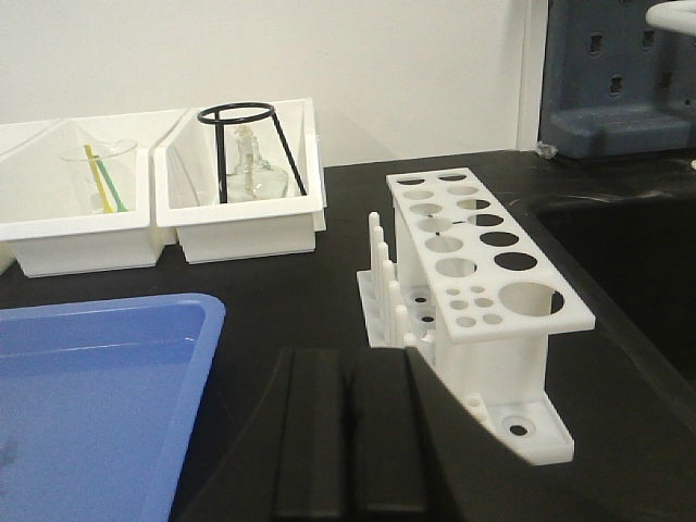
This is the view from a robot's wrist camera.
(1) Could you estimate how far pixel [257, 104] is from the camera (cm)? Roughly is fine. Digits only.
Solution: 60
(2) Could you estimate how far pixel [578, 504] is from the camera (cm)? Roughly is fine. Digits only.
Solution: 7
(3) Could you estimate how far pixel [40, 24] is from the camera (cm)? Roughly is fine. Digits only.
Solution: 68
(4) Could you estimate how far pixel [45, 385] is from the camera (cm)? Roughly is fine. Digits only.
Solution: 39
